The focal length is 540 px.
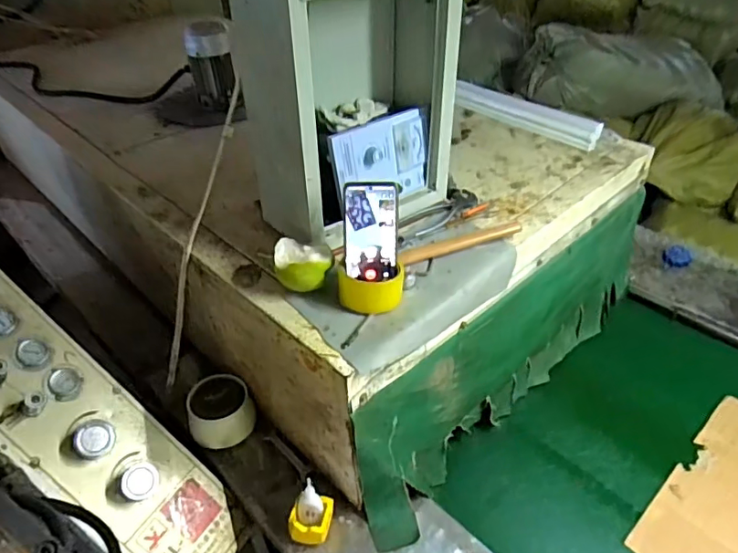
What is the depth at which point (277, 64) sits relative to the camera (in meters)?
0.700

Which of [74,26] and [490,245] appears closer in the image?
[490,245]

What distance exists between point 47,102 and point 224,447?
1129mm

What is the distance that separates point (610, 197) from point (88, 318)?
1238 mm

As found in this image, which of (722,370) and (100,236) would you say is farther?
(100,236)

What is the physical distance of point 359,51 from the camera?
907 millimetres

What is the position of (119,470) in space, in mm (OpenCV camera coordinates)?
(-415, 323, 891)

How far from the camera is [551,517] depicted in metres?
0.921

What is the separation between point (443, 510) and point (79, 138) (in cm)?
117.2

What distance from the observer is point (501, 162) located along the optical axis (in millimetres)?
1113

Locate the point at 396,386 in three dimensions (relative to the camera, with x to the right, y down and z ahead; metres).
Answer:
(0.041, 0.161, 0.782)

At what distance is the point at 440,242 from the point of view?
0.901 m

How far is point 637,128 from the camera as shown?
2306 mm

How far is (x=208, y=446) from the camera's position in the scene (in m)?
0.976

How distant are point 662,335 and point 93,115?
5.012 ft

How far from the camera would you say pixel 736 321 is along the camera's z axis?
1.212 metres

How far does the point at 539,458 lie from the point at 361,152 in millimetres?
655

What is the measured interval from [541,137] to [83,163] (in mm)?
1025

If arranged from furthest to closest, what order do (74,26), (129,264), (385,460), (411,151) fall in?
(74,26), (129,264), (411,151), (385,460)

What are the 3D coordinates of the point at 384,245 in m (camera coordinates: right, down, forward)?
(0.023, -0.045, 0.765)

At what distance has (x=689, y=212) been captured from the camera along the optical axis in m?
2.053

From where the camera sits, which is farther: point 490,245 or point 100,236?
point 100,236

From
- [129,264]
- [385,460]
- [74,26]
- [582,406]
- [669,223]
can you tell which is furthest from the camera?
[669,223]
